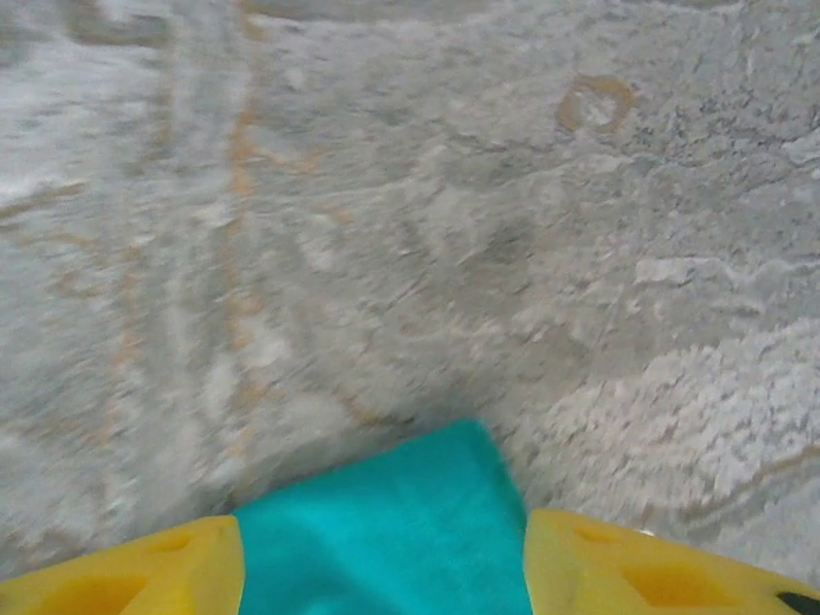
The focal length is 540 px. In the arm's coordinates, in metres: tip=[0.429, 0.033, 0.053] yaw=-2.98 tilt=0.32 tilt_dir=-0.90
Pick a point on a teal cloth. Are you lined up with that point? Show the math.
Teal cloth: pixel (386, 561)
Going straight down, the gripper lands at: (404, 467)
Error right in the image ~ -0.005 m
Error up in the image ~ -0.023 m
Image right, in the arm's axes = (cos(yaw), sin(yaw)) = (cos(-2.98), sin(-2.98)) = (-0.987, -0.161)
Image up, in the arm's axes = (-sin(yaw), cos(yaw)) = (0.161, -0.987)
Move = error right * image right + error up * image up = -0.005 * (-0.987, -0.161) + (-0.023) * (0.161, -0.987) = (0.001, 0.024) m
New position = tip + move = (0.429, 0.033) + (0.001, 0.024) = (0.430, 0.057) m
Distance to move = sqrt(0.001**2 + 0.024**2) = 0.024 m
Lined up (within 0.02 m)? 0.024 >= 0.02, so no
